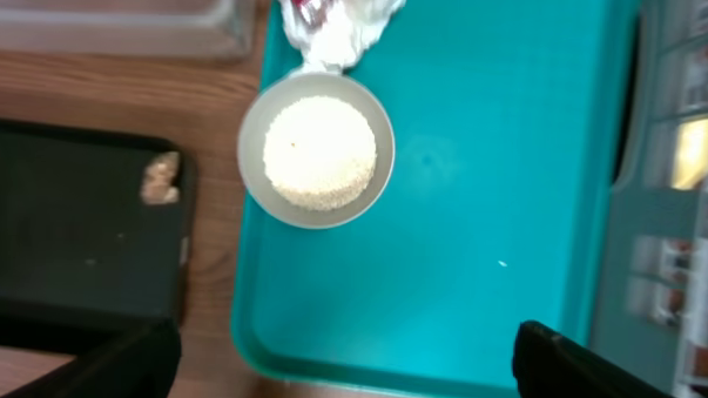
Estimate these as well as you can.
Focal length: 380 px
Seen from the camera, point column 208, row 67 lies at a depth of 341 millimeters.
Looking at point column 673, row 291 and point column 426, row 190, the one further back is point column 426, row 190.
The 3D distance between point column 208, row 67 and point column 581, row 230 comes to 360 millimeters.
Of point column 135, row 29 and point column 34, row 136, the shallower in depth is point column 135, row 29.
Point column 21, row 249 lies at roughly 343 millimeters from the camera.
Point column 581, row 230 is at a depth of 331 millimeters.
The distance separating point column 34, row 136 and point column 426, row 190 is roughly 358 millimeters.
